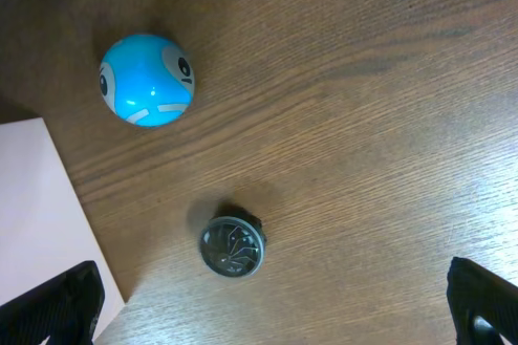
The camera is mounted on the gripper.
Verify: width of the blue ball seen at (146,79) > 100 mm? True or false?
false

